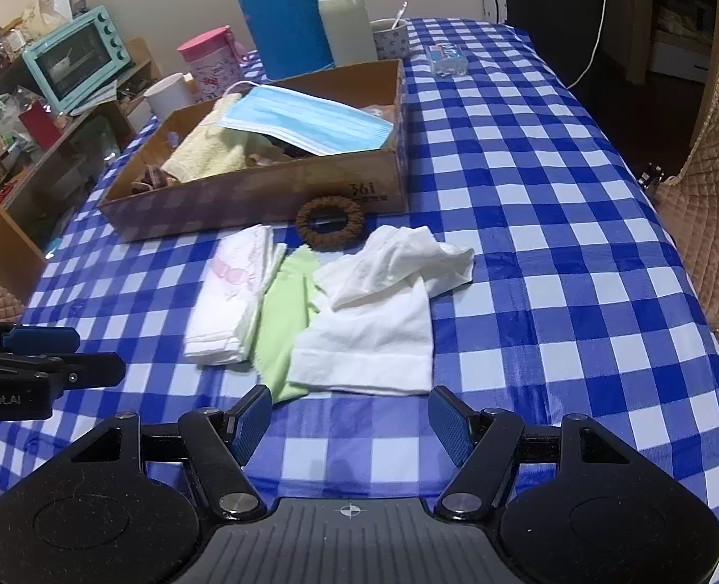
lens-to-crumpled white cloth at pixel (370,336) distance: 9.6 inches
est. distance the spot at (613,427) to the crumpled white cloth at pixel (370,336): 6.7 inches
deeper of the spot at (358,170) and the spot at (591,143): the spot at (591,143)
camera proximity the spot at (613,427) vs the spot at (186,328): the spot at (613,427)
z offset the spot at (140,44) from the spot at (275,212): 27.8 inches
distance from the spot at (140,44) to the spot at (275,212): 53.5 inches
